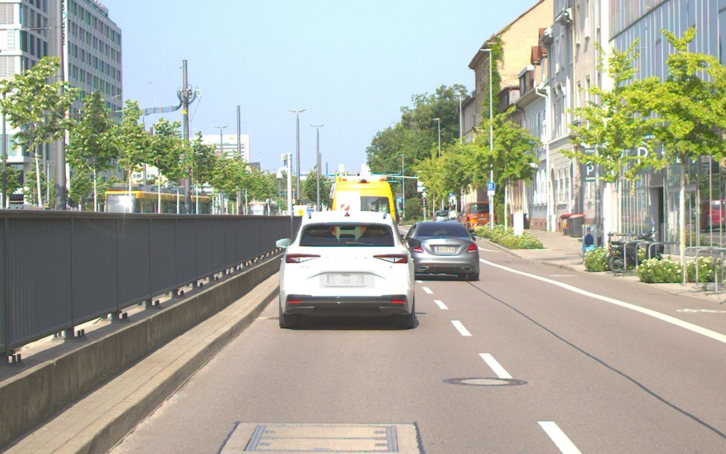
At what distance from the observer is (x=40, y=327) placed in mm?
11746

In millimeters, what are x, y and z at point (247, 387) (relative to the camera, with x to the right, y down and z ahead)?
(-988, 1372, 14810)

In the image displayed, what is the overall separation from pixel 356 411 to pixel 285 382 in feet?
7.68

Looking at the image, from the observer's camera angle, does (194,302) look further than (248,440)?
Yes

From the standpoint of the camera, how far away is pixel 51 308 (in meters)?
12.1

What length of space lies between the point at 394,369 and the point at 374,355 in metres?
1.63

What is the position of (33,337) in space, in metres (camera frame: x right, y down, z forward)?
(-2.19, 0.73, 11.48)

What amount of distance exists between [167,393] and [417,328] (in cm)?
947

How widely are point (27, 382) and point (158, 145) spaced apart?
6013 centimetres

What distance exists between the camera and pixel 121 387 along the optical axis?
13355 millimetres

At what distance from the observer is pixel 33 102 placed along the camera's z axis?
4947 centimetres

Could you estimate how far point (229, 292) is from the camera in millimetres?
23939

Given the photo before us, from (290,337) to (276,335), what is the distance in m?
0.28

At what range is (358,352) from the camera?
18646 millimetres

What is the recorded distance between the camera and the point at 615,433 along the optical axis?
471 inches

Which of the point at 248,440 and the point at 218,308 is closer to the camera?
the point at 248,440

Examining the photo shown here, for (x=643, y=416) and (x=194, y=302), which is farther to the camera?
(x=194, y=302)

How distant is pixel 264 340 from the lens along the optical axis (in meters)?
20.1

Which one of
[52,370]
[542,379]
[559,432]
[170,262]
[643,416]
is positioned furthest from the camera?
[170,262]

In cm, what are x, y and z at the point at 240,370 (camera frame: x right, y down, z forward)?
(-116, 136, 1640)

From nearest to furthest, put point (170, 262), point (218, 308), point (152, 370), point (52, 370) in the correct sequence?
point (52, 370), point (152, 370), point (170, 262), point (218, 308)

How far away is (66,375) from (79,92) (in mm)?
39506

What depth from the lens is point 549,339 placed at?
811 inches
